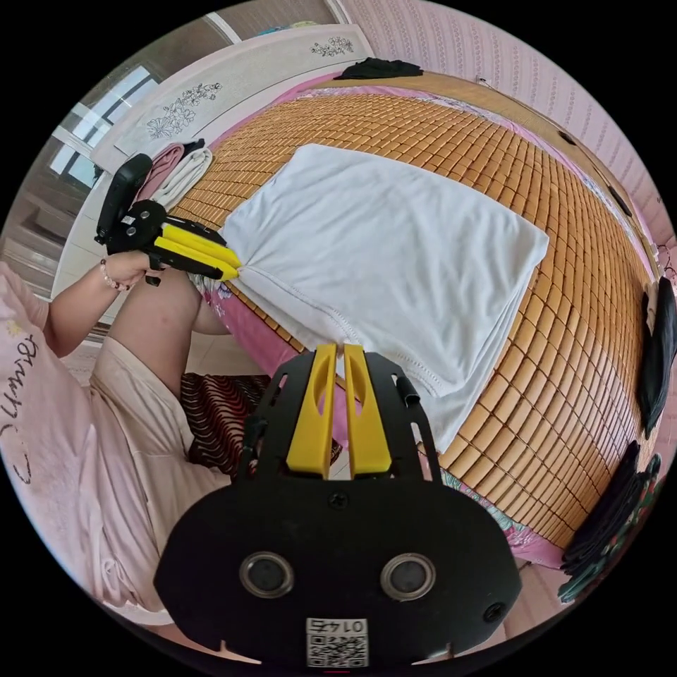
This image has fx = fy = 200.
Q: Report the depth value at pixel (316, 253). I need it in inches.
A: Roughly 10.0 inches.
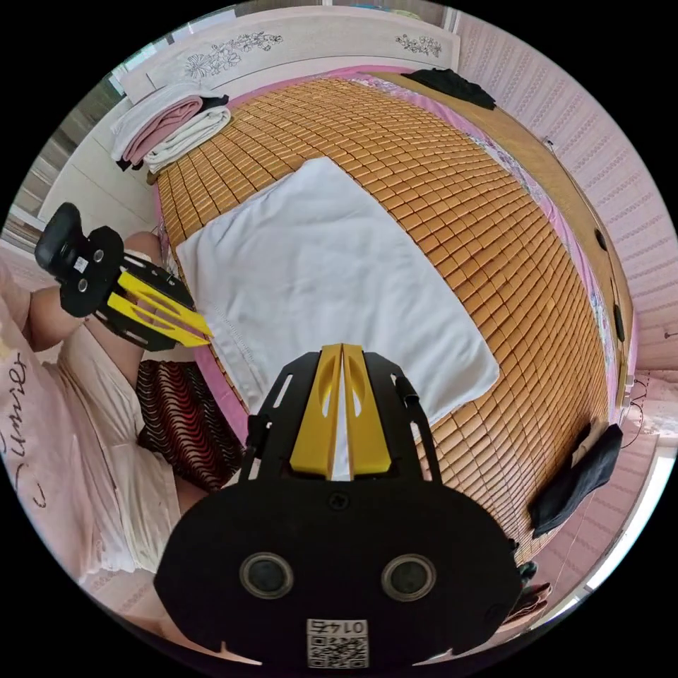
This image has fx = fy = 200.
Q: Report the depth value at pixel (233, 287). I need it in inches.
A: Roughly 10.7 inches.
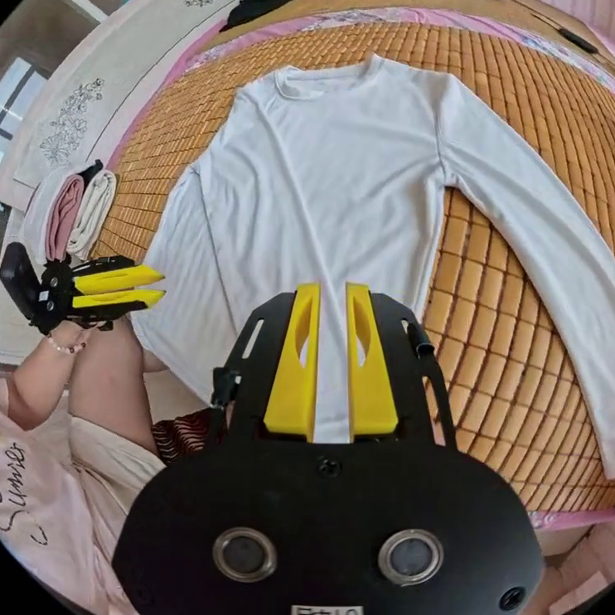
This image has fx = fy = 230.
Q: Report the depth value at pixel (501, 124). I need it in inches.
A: Roughly 7.2 inches.
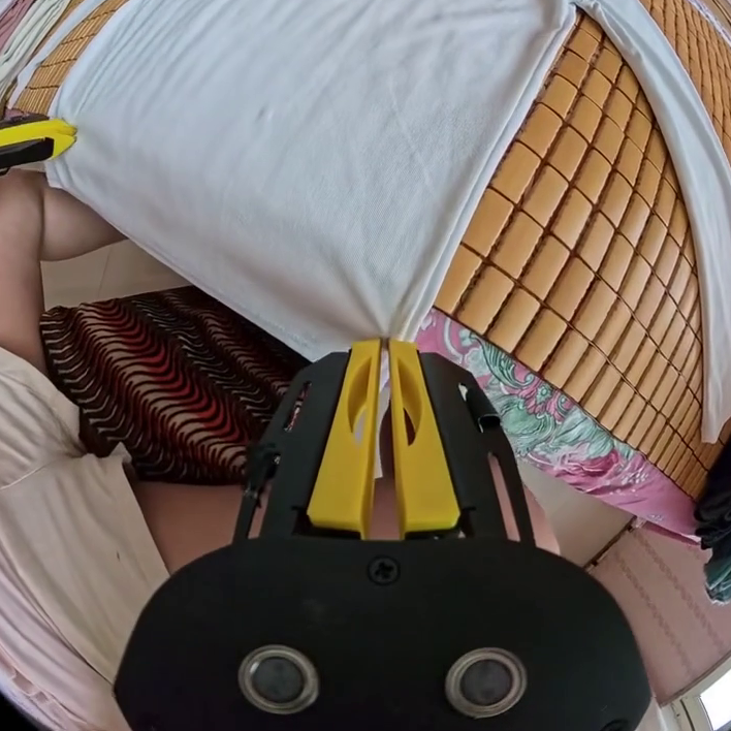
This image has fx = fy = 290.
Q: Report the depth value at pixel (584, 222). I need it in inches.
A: Roughly 5.7 inches.
